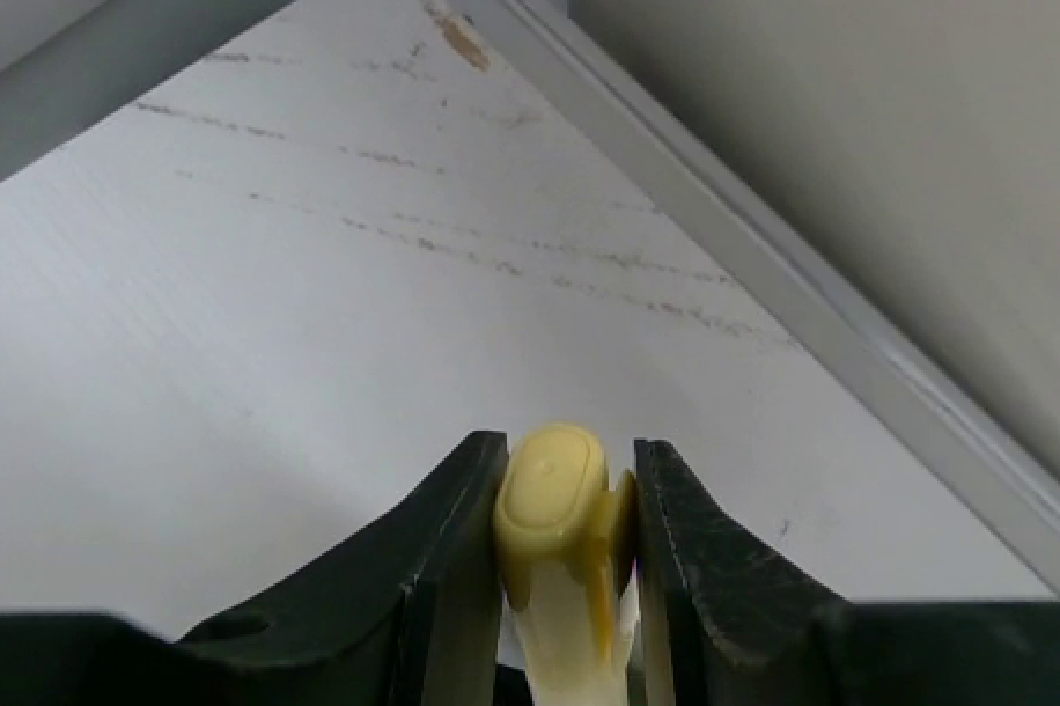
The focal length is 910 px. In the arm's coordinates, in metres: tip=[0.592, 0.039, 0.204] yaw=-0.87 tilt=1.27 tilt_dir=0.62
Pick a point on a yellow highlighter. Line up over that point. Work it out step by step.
Yellow highlighter: pixel (565, 528)
Where the gripper would land: (570, 454)
Gap right in the image ~ -0.006 m
Gap up in the image ~ -0.018 m
Image right, in the arm's axes = (cos(yaw), sin(yaw)) = (cos(-0.87), sin(-0.87)) = (0.645, -0.764)
Image up, in the arm's axes = (-sin(yaw), cos(yaw)) = (0.764, 0.645)
Move = gap right * image right + gap up * image up = -0.006 * (0.645, -0.764) + (-0.018) * (0.764, 0.645) = (-0.018, -0.007) m
Goal = tip + move = (0.592, 0.039) + (-0.018, -0.007) = (0.574, 0.032) m
Length of the move = sqrt((-0.018)**2 + (-0.007)**2) = 0.019 m
Lined up before the move (within 0.02 m)? 0.019 < 0.02, so yes
